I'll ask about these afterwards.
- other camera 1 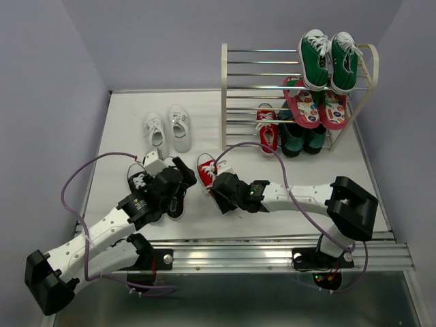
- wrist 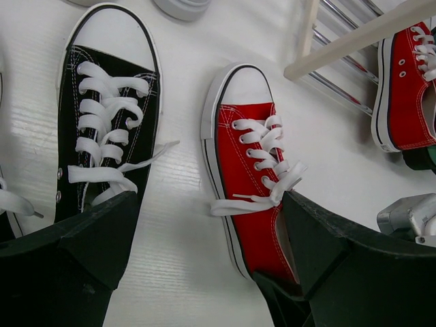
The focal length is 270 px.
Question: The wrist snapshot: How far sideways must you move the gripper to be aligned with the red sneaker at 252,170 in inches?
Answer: 1.6 inches to the right, roughly.

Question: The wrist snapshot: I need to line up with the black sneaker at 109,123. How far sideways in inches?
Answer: It's 2.9 inches to the left.

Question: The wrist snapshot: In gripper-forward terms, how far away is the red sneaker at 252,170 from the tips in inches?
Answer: 3.5 inches in the pointing direction.

